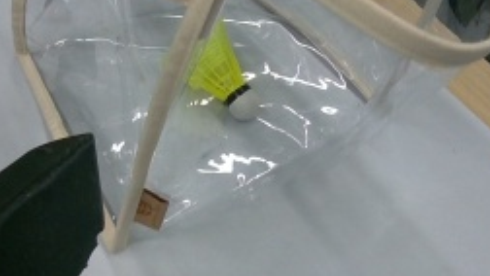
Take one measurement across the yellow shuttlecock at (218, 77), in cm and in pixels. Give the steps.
Actual span ~ 4.1 cm
Edge pixels: (195, 89), (239, 68)
Span in the image = sqrt((239 - 195)**2 + (89 - 68)**2) = 49 px
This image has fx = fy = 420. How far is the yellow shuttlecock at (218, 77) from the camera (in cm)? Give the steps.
Depth = focal length * actual span / span in the image = 420 * 4.1 / 49 = 35.1 cm
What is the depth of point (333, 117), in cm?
36.2
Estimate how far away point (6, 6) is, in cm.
39.1
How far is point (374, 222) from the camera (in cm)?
31.0
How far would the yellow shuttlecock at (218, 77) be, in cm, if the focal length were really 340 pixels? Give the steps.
Depth = focal length * actual span / span in the image = 340 * 4.1 / 49 = 28.4 cm
